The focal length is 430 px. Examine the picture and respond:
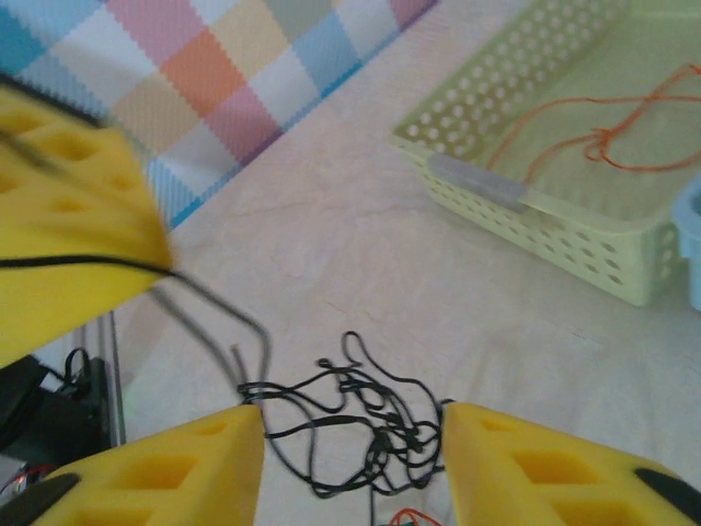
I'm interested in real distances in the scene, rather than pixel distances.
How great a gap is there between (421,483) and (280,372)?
0.150m

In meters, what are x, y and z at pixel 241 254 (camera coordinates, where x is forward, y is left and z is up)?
(0.494, 0.119, 0.011)

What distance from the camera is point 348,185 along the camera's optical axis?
0.472 meters

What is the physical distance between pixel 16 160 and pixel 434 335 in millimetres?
265

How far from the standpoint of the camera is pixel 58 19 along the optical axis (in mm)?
508

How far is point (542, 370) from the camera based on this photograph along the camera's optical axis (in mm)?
253

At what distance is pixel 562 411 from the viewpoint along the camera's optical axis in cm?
23.4

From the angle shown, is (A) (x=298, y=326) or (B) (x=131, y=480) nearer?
(B) (x=131, y=480)

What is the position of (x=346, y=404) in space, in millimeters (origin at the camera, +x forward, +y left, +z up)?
(304, -1, -99)

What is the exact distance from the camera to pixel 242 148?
68.4 cm

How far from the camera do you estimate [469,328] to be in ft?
0.965

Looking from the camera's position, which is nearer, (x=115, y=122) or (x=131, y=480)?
(x=131, y=480)

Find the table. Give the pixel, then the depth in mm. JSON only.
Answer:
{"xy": [329, 252], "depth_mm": 418}

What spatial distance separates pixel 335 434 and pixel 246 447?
0.228 metres

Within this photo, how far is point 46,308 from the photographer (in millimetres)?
78

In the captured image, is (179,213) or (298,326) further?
(179,213)

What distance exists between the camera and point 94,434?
0.410 m

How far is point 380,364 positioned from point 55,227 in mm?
262
